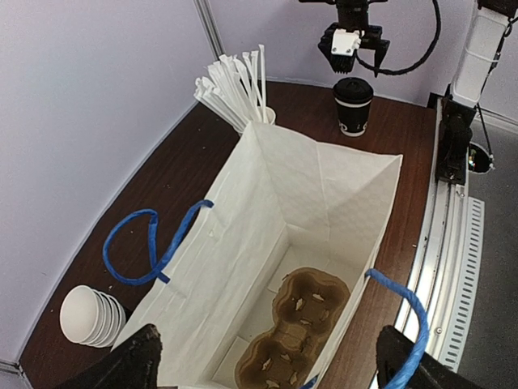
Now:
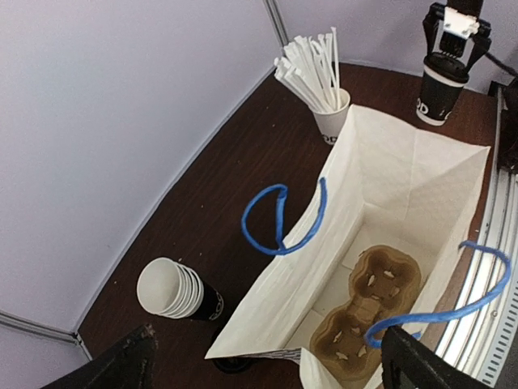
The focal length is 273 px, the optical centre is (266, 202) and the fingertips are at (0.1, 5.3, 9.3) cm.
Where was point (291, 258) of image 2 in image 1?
[177, 286]
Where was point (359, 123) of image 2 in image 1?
[262, 140]
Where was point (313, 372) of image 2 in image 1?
out of view
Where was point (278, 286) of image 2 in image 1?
[169, 315]
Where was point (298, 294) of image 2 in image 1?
[212, 322]
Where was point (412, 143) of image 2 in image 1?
[316, 158]
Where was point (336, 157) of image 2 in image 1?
[229, 176]
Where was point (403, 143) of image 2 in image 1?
[307, 158]
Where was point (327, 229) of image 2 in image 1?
[237, 253]
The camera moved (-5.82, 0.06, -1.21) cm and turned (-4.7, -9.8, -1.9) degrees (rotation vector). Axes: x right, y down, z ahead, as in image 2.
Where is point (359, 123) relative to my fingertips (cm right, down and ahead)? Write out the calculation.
Same point in image 1: (262, 140)
Lens distortion: too large to triangulate
Depth ≈ 27.7 cm
Right of the camera ≈ 10.2 cm
Down from the camera ≈ -8.6 cm
From the fingertips = (right, down, depth) − fingertips = (10.2, -8.6, 27.7) − (0.1, 5.3, 9.3) = (10.1, -13.9, 18.4) cm
If I closed now, would that point be between the fingertips? no
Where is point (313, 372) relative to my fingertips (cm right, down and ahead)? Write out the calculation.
Same point in image 1: out of view, so can't triangulate
Depth ≈ 16.3 cm
Right of the camera ≈ 3.3 cm
Down from the camera ≈ 11.8 cm
From the fingertips = (right, down, depth) − fingertips = (3.3, 11.8, 16.3) − (0.1, 5.3, 9.3) = (3.2, 6.5, 7.0) cm
If I closed now, would that point be between the fingertips? no
